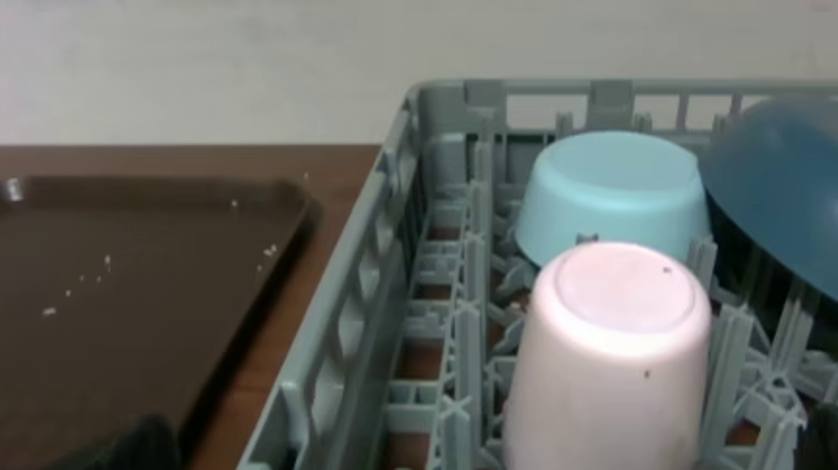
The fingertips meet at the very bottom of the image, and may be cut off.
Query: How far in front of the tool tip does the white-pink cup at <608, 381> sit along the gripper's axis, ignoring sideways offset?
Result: 7.9 centimetres
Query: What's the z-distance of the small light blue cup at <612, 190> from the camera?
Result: 32.3 centimetres
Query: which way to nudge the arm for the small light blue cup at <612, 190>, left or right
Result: right
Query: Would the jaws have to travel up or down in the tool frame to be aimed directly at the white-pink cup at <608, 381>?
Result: down
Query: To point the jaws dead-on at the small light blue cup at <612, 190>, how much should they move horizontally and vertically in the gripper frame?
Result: right by 6.8 centimetres and down by 4.3 centimetres
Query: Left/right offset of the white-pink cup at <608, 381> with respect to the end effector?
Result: right by 3.9 centimetres
